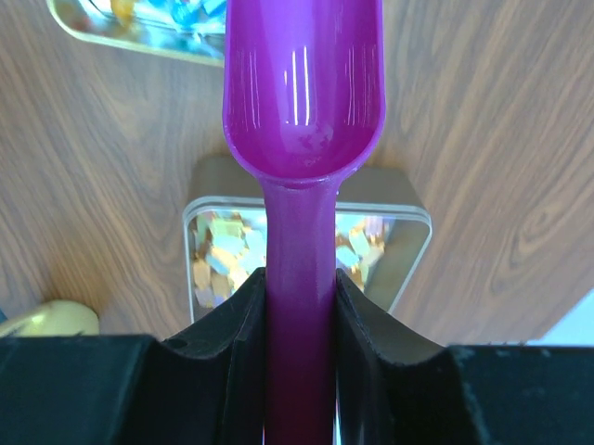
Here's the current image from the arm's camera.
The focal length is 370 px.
### Which object lies further away from the lens, the surface at (131, 311) or the gummy tin at pixel (422, 236)?
The surface at (131, 311).

### What's the z-distance of the surface at (171, 69) from the camera?
Approximately 23.1 cm.

### Where along the depth axis is the surface at (347, 196), counting from the camera?
Approximately 26.4 cm.

### What's the range from the camera to the surface at (143, 363)?
Approximately 3.6 cm.

### Give me the range from the camera to the surface at (327, 197).
Approximately 10.5 cm.

### Tell me how far into the scene the surface at (57, 329) sits, measured from the camera.
Approximately 34.1 cm.

### From this vantage point, how far off is the surface at (318, 204)?
Approximately 10.5 cm.

